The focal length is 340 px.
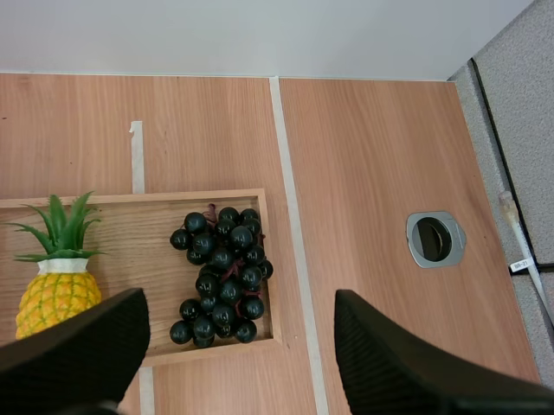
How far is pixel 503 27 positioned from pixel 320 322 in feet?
1.314

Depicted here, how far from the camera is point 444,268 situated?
40.3cm

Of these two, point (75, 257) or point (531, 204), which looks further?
point (531, 204)

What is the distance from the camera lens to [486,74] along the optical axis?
0.431 metres

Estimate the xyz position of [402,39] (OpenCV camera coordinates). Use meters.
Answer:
(0.142, -0.199, 0.385)

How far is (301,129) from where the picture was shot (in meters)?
0.412

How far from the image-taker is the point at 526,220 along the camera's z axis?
1.299ft

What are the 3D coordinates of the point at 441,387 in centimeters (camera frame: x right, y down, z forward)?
(2.7, 2.9, 5.5)

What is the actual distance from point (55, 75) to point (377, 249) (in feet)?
1.351

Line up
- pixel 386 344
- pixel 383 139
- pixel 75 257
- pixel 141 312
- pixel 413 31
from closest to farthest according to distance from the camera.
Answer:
pixel 386 344 → pixel 141 312 → pixel 75 257 → pixel 413 31 → pixel 383 139

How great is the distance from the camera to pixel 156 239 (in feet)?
1.104

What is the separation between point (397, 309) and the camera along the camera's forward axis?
0.377m

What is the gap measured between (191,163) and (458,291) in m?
0.346

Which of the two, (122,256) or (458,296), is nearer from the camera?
(122,256)

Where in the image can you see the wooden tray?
[130,199]

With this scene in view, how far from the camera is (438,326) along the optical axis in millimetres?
382

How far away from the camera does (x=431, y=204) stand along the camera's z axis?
1.384 ft

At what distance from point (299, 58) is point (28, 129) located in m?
0.306

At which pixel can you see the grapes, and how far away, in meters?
[221, 272], 0.307 meters
